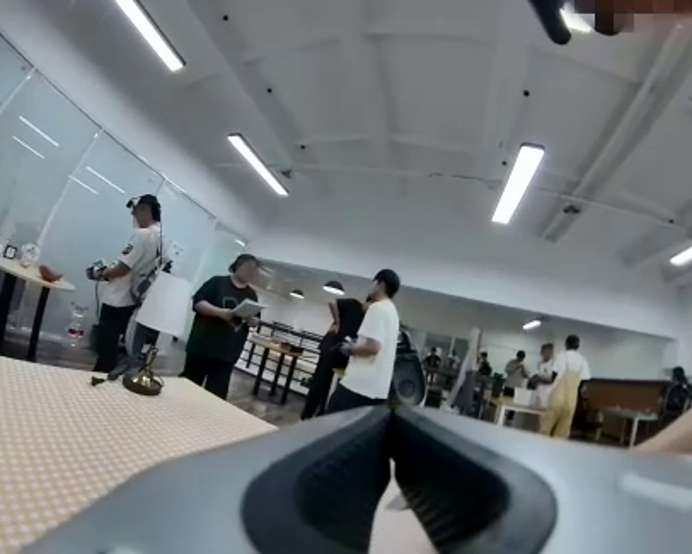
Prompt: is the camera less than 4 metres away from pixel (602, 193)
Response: yep

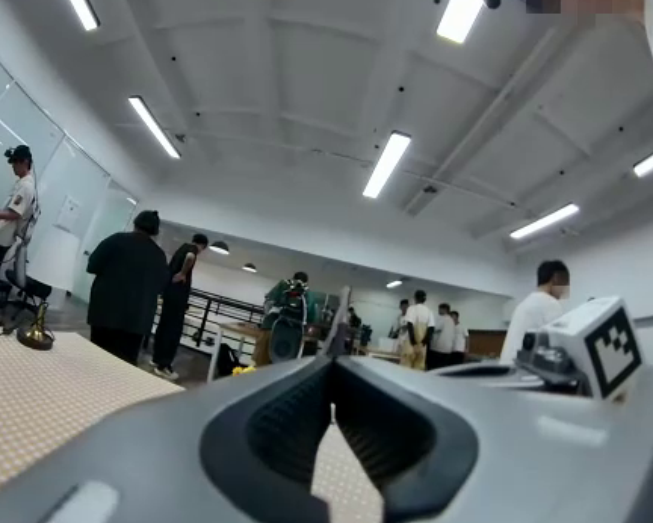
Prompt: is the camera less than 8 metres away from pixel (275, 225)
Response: yep

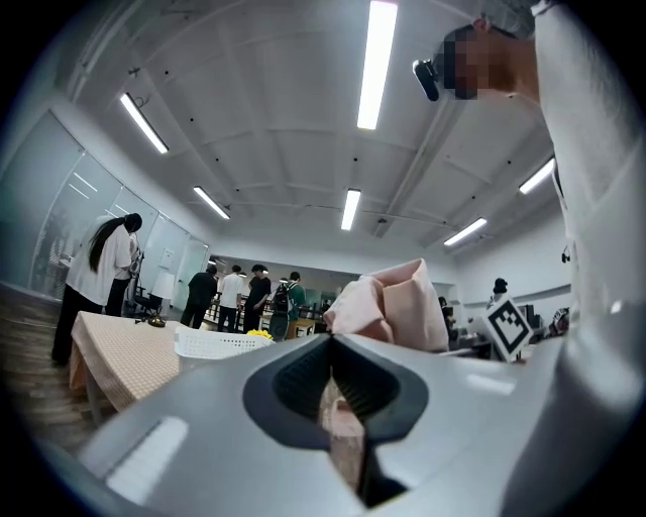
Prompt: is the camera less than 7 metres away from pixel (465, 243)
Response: yep

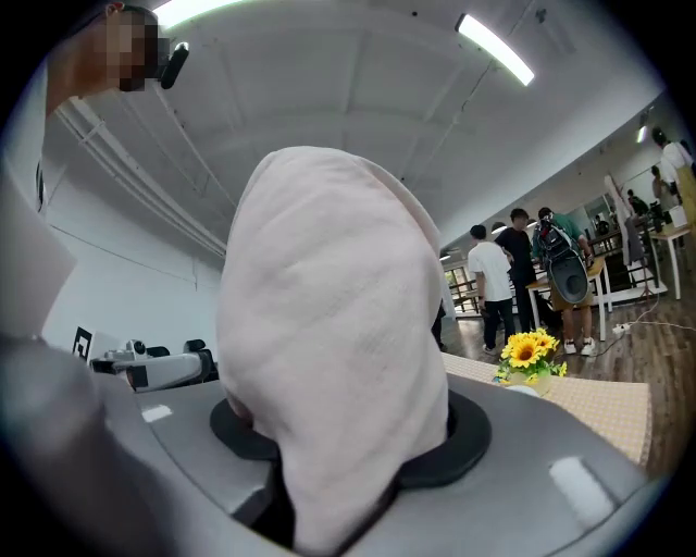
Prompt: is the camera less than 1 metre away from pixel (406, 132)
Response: nope

